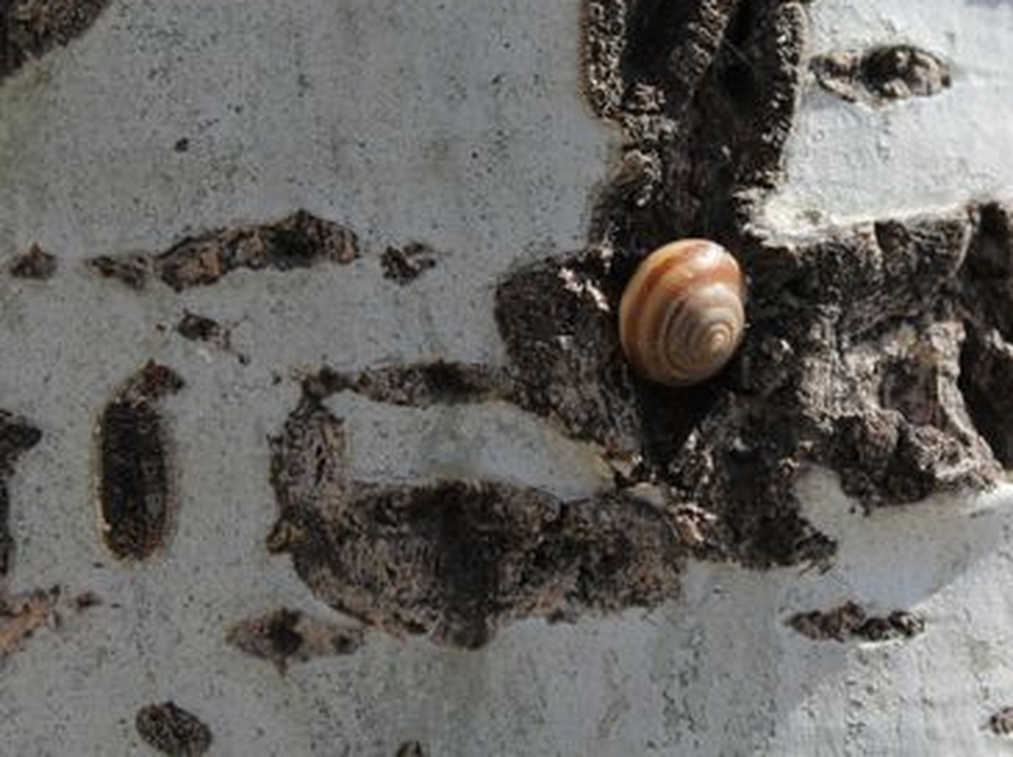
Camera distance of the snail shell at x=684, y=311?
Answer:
around 32.2 centimeters
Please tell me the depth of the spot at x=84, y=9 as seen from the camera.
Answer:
around 33.2 centimeters
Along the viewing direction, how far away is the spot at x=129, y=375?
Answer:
around 33.2 centimeters
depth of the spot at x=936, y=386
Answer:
around 34.4 centimeters
